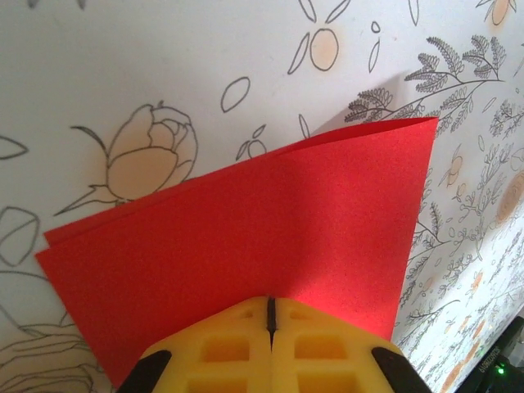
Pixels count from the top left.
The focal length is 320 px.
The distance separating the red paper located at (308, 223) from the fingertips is three centimetres.
